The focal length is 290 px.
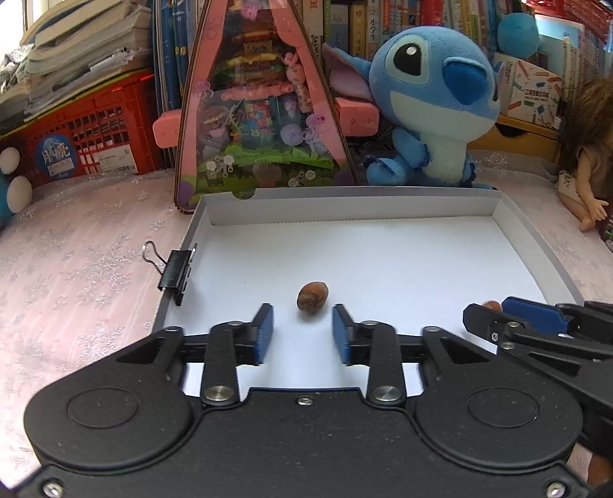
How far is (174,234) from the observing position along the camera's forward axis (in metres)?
0.243

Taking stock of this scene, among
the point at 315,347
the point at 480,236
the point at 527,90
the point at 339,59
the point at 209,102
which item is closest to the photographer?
the point at 315,347

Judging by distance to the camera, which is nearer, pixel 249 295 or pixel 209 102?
pixel 249 295

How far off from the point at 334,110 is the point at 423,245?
0.138 metres

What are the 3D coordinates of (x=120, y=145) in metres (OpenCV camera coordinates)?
(-0.241, -0.125, 0.303)

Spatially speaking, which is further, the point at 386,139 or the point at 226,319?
the point at 386,139

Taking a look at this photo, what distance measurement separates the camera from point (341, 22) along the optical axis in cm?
28.9

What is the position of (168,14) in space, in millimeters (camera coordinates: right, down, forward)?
(-155, -259, 221)

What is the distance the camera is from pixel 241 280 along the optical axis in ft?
0.666

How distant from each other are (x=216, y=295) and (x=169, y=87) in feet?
0.868

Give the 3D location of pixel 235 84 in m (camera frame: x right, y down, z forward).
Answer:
(-0.060, -0.135, 0.215)

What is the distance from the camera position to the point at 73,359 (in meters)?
0.143

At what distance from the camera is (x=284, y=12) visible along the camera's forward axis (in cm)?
16.0

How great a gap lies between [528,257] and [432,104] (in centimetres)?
16.7

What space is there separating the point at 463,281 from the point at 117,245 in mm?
307

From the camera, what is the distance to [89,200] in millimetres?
289

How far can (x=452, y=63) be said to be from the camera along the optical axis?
0.185 meters

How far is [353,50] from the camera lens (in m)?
0.310

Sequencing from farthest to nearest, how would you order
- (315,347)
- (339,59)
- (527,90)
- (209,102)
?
(527,90), (339,59), (209,102), (315,347)

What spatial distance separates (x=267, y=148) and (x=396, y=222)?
5.34 inches

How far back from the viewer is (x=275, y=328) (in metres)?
0.175

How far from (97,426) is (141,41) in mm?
358

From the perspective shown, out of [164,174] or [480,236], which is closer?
[480,236]
